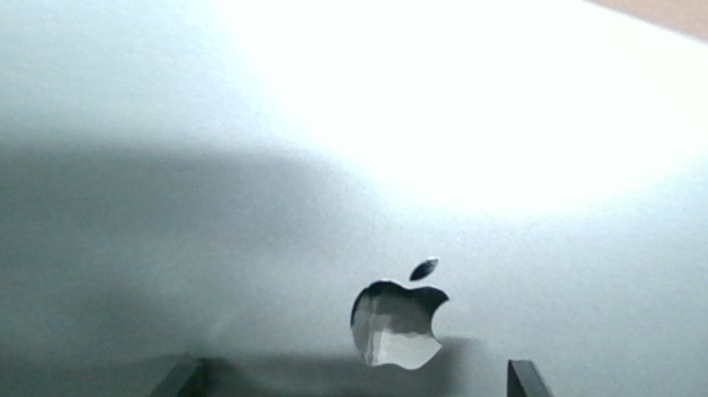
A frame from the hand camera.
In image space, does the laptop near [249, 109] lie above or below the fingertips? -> above
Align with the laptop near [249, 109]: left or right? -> left
